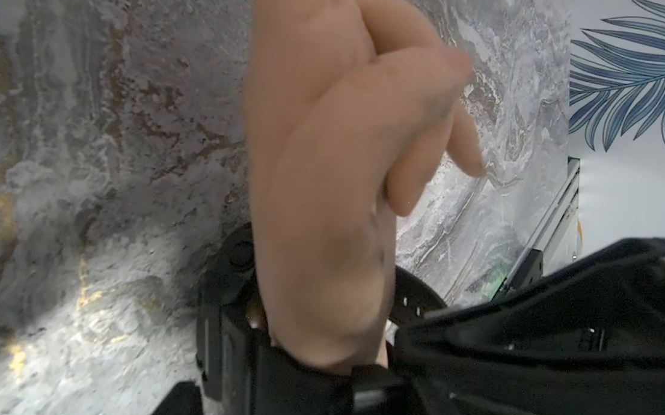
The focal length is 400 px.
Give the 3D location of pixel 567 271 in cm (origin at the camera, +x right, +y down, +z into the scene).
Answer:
(7.0, 1.7, 12.7)

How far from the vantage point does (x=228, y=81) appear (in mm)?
138

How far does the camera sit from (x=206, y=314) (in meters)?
0.123

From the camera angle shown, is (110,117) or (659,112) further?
(659,112)

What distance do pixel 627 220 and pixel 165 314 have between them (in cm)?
65.0

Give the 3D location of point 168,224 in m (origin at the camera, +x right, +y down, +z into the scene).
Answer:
(-0.055, 0.005, 0.130)

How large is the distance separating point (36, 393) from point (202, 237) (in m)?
0.061

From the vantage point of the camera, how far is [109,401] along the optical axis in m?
0.125

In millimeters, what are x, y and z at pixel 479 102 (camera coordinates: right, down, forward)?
(109, -75, 307)

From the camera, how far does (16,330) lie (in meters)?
0.102

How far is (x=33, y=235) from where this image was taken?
10.1 cm

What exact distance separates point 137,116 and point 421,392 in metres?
0.103

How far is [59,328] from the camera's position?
0.361 ft

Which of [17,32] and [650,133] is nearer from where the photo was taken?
[17,32]

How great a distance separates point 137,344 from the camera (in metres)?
0.129

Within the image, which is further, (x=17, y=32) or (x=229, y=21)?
(x=229, y=21)

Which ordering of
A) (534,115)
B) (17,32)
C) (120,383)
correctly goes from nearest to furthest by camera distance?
1. (17,32)
2. (120,383)
3. (534,115)

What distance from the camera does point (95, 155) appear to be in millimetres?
109

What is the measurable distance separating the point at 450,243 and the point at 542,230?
0.241 meters

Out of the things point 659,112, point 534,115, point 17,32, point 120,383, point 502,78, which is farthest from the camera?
point 659,112

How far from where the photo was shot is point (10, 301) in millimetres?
100

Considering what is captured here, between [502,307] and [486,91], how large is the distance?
9.09 inches

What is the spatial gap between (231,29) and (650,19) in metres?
0.551
